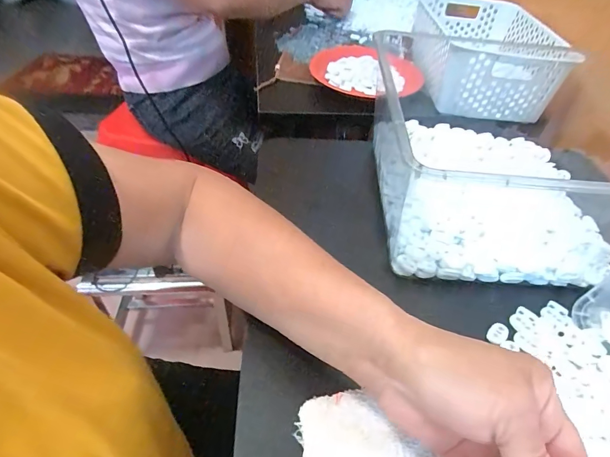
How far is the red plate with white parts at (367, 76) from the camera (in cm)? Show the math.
Edges: (310, 59), (421, 87)
Actual size: about 20.3 cm
Apparent size = sqrt((421 - 310)^2 + (87 - 59)^2) = 114 px
Focal length: about 380 px
Distance from the camera = focal length * actual size / apparent size = 380 * 20.3 / 114 = 67.7 cm
